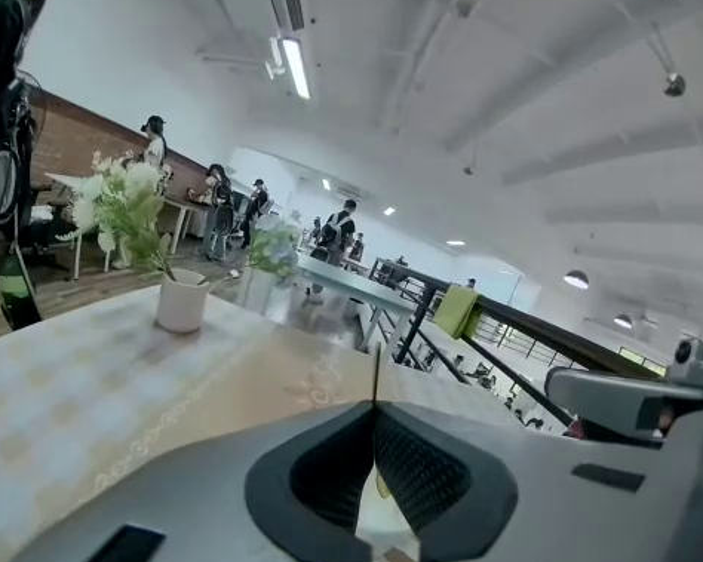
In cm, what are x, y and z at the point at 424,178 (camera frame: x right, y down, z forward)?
(111.0, -158.8, 318.4)

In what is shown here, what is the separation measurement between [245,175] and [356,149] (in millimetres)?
1831

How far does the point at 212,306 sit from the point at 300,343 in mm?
195

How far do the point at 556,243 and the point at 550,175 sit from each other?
167.5 cm

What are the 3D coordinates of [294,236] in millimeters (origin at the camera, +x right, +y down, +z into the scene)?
(-103, -81, 398)

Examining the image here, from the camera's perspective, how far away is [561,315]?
354.2 cm

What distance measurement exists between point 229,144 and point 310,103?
4.478 ft

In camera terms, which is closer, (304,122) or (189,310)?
(189,310)

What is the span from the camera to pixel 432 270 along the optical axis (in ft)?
12.548

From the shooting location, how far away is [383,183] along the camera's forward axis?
3244 mm

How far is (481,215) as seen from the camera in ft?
10.777

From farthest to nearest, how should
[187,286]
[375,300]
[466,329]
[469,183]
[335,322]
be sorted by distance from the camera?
[469,183] → [335,322] → [375,300] → [466,329] → [187,286]

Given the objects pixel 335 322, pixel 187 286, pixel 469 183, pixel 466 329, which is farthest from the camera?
pixel 469 183

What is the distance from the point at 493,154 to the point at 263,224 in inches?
139.87

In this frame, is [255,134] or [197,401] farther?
[255,134]

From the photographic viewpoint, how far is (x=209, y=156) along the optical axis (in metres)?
2.711

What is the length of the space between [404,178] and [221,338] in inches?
136.68

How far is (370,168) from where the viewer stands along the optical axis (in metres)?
3.187

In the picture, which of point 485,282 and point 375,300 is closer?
point 375,300

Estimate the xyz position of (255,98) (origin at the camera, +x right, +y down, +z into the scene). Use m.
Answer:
(-1.505, -2.851, 2.831)

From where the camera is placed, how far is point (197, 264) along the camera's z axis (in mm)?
2414

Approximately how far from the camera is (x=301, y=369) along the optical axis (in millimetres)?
351

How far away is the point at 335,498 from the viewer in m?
0.066
